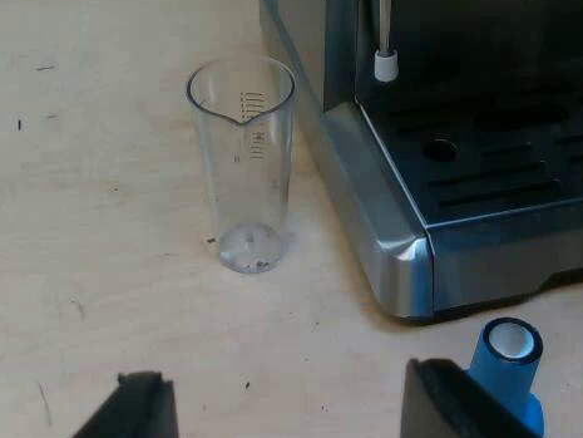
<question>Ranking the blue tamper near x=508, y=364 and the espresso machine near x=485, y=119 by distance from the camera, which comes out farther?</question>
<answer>espresso machine</answer>
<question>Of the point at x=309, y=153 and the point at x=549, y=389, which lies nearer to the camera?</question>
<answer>point at x=549, y=389</answer>
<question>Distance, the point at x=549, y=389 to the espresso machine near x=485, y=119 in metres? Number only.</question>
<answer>0.155</answer>
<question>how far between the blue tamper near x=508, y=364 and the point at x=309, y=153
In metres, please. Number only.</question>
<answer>0.237</answer>
